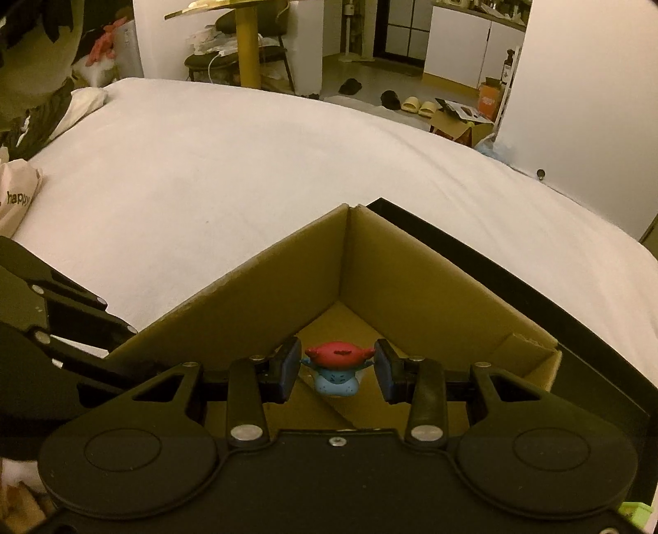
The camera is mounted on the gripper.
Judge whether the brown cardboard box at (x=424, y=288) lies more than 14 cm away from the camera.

Yep.

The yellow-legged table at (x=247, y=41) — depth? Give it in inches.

About 31.0 in.

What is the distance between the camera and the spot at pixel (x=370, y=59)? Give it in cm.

I'd estimate 243.5 cm.

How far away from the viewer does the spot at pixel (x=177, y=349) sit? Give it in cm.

It's about 14.4 cm away.

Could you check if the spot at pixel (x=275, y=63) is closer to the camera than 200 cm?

Yep.

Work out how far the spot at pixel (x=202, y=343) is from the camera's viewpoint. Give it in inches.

It's about 6.2 in away.

